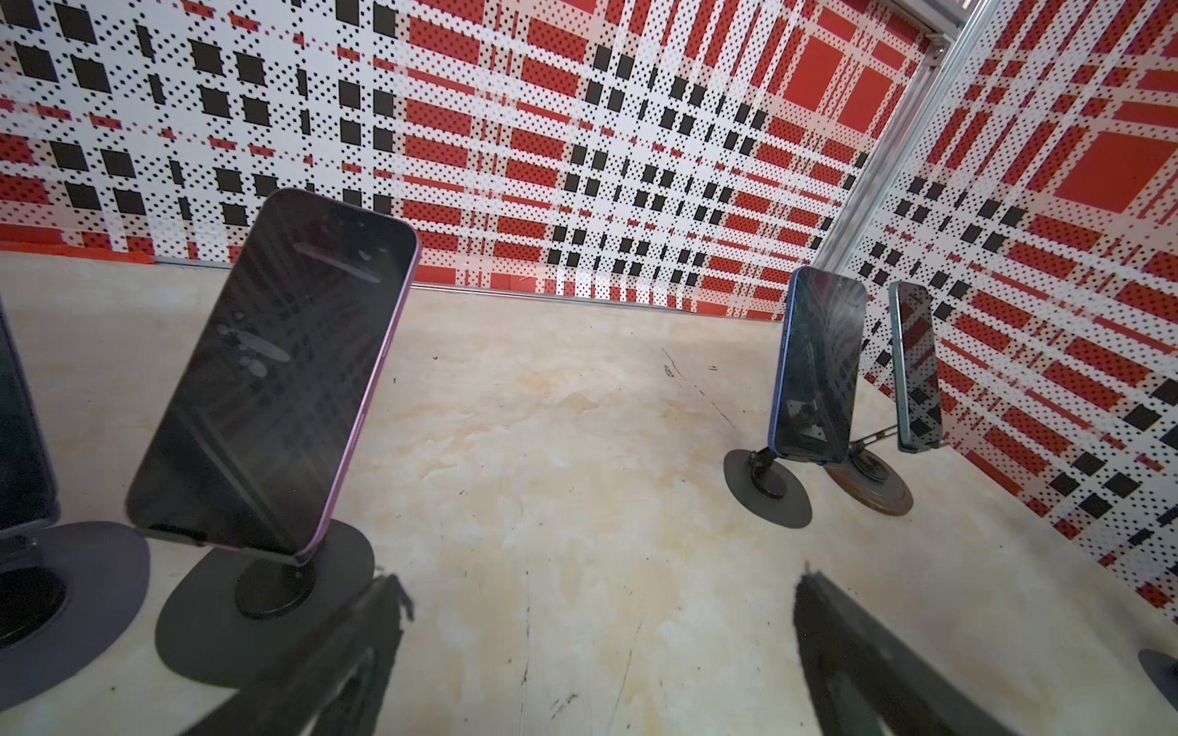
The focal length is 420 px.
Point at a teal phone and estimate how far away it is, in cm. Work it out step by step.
Location: (918, 370)
Edges: (909, 282), (922, 450)
Apparent size = √((922 − 909)² + (450 − 282)²) = 169 px
Physical size ≈ 14.9 cm
Distance = focal length × physical size ÷ apparent size = 420 × 14.9 ÷ 169 = 37.0 cm
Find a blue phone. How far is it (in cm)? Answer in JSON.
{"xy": [816, 364], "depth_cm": 34.2}
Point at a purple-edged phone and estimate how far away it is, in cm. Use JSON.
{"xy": [273, 376], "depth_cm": 17.8}
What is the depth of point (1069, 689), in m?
0.30
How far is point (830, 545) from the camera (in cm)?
34.9
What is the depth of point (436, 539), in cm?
25.7
